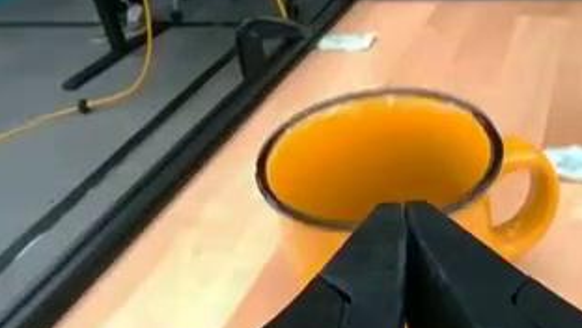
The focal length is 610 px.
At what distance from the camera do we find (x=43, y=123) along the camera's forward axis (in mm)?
2695

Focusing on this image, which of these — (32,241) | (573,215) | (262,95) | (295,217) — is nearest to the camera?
(295,217)

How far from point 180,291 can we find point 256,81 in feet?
0.842

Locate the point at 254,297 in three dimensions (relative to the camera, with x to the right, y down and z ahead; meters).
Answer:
(-0.020, 0.076, 0.355)

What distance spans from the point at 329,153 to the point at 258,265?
9.8 cm

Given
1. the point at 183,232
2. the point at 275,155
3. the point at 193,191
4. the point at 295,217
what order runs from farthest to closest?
1. the point at 193,191
2. the point at 183,232
3. the point at 275,155
4. the point at 295,217

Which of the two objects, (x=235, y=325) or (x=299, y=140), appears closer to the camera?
(x=299, y=140)

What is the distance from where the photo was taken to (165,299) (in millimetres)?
367

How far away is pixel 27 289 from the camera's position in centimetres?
37.2

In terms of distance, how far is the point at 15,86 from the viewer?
10.336 ft

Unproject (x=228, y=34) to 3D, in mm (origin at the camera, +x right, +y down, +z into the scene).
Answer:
(-330, -698, 3233)

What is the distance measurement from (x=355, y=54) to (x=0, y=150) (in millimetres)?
2321

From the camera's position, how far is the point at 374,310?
0.067m

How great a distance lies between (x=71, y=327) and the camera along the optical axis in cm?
36.1

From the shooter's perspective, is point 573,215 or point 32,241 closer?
point 573,215

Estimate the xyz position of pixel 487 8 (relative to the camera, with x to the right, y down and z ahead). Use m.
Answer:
(0.220, -0.174, 0.652)

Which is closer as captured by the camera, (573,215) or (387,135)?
(387,135)

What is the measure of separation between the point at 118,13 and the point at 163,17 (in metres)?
0.341

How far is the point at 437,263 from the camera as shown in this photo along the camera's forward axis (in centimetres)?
8.0

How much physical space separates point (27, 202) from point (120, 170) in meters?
0.328

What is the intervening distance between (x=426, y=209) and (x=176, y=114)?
250.3 centimetres

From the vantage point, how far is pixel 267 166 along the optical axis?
0.950ft

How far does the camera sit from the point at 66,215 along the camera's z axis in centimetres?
206.3
